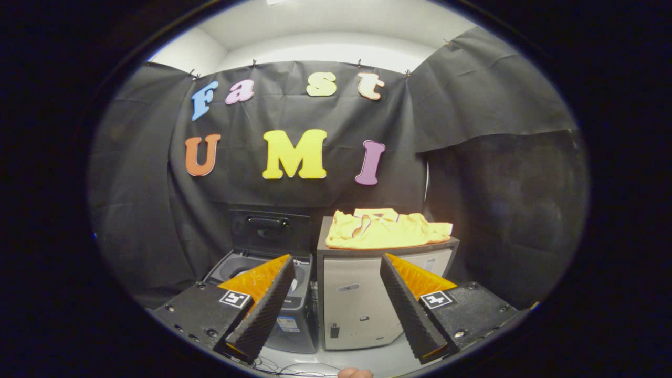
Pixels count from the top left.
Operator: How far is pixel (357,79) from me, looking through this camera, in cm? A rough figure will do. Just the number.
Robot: 90
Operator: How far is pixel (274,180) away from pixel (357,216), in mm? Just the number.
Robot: 567
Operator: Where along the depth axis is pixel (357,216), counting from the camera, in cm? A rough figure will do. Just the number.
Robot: 60
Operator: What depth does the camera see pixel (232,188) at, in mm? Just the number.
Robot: 868
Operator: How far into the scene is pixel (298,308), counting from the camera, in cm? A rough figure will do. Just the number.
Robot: 36
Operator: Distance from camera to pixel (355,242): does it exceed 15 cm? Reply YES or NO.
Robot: YES
